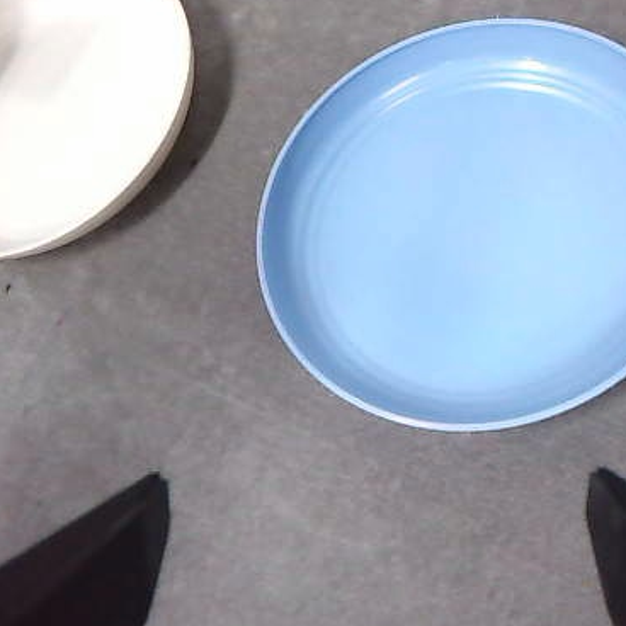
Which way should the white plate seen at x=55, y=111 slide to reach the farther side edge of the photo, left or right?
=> Right.
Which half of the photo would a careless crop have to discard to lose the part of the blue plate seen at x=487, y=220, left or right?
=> Right.
